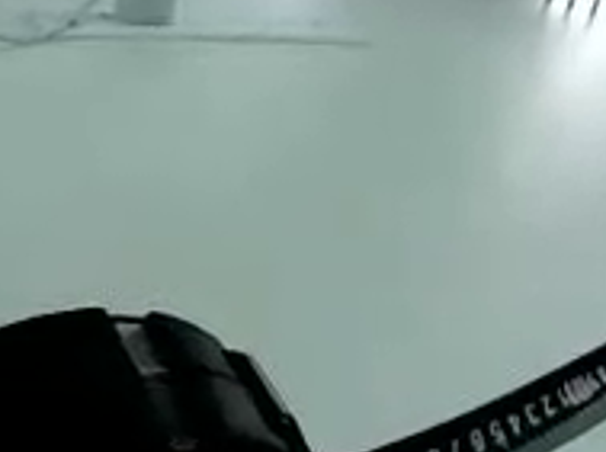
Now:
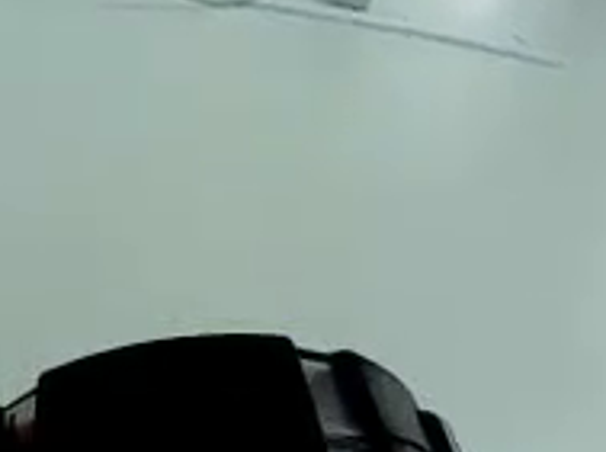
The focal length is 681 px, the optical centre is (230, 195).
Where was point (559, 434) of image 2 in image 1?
[400, 371]
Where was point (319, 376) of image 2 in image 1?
[133, 333]
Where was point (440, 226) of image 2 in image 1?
[260, 208]
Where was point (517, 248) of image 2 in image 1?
[336, 216]
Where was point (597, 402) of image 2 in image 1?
[433, 338]
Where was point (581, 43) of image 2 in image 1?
[386, 19]
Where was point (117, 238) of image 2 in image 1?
out of view
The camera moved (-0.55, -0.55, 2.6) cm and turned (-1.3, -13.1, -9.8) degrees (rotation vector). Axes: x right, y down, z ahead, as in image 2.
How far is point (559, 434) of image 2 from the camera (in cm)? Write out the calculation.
In image 1: (400, 371)
Lens distortion: too large to triangulate
Estimated depth ~ 20.3 cm
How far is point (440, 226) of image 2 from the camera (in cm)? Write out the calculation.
In image 1: (260, 208)
Lens distortion: too large to triangulate
Estimated depth ~ 28.9 cm
